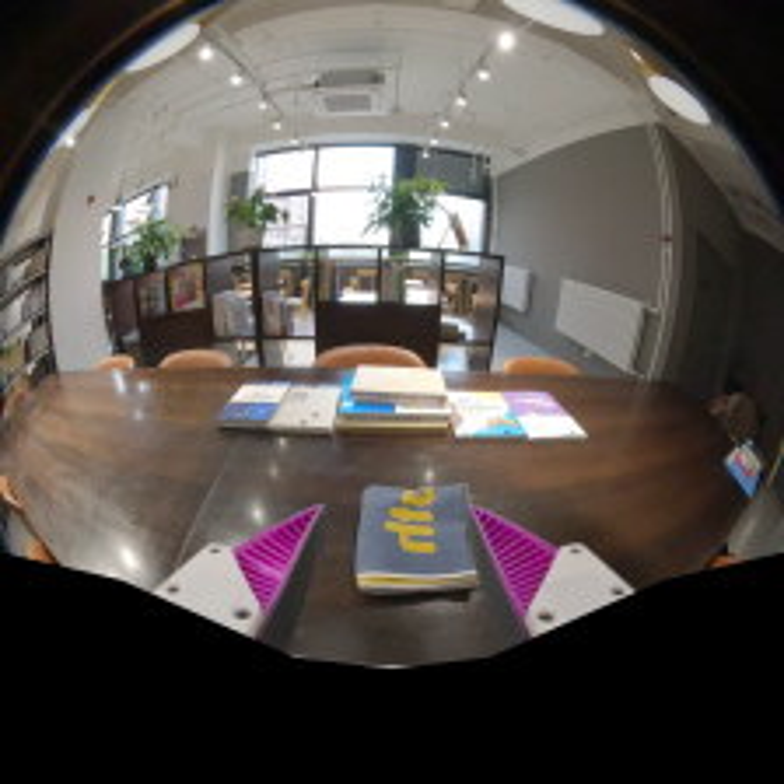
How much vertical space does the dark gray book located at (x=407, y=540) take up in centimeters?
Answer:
Its top is 5.1 cm up.
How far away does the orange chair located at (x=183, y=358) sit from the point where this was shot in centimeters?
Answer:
Maybe 105.0 cm.
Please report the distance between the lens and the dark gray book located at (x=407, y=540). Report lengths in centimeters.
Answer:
39.3 cm from the camera.
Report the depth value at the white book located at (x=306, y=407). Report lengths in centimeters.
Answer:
The white book located at (x=306, y=407) sits about 75.6 cm away.
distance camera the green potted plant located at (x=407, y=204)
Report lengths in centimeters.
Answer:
154.9 cm.
